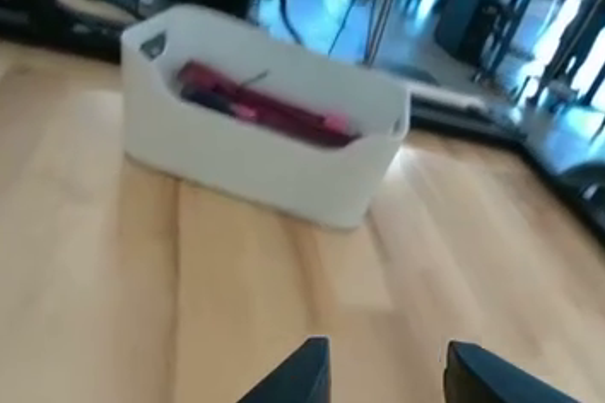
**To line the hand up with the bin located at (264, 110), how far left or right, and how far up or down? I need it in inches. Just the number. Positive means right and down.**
[-3.0, -0.6]

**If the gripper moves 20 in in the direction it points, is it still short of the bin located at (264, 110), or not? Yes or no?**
No

